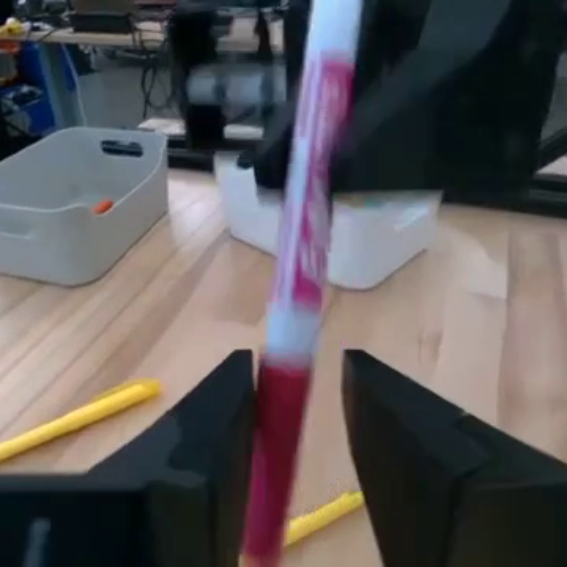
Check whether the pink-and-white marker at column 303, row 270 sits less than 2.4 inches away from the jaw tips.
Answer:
Yes.
